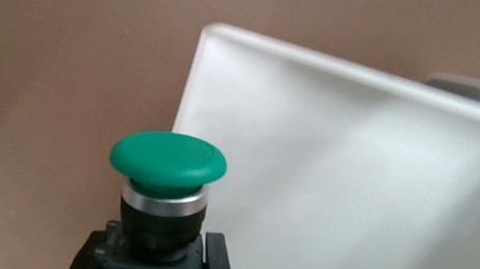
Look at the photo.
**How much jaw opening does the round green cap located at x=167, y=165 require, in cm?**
It measures about 3.9 centimetres.

